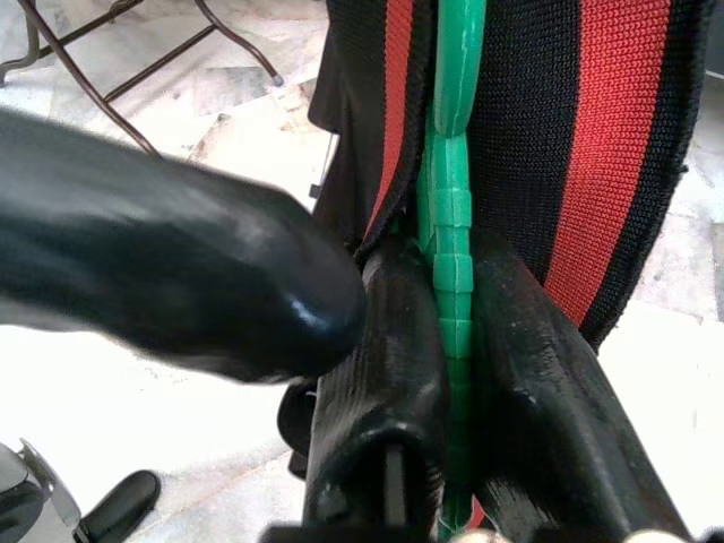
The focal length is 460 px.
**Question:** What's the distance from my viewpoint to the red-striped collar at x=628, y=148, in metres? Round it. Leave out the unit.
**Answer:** 0.08

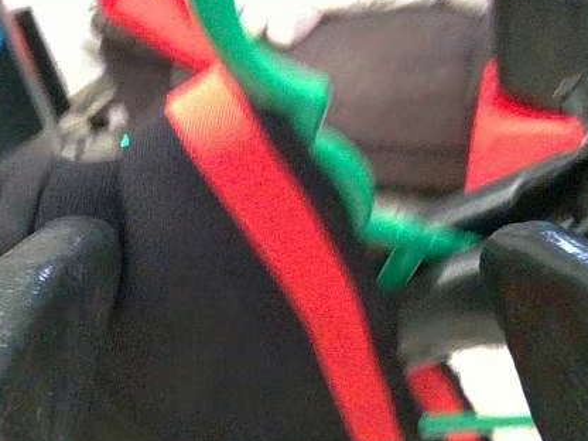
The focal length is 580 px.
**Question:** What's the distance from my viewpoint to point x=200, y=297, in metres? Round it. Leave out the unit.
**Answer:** 0.11

